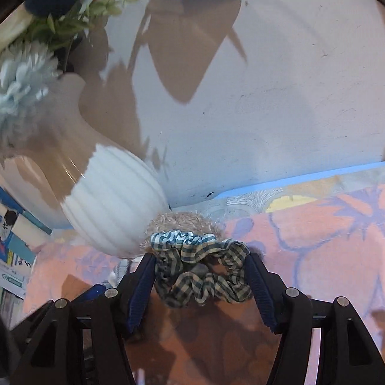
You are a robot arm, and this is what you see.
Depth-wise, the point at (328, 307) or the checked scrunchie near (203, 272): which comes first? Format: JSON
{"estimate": "point at (328, 307)"}
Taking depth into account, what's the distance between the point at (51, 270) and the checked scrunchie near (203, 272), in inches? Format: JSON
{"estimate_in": 11.4}
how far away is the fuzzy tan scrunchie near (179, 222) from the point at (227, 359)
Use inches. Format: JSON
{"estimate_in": 4.2}
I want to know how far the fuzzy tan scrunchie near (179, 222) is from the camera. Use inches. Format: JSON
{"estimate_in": 5.3}
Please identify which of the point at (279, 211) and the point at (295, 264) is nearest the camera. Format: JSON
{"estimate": "point at (295, 264)"}
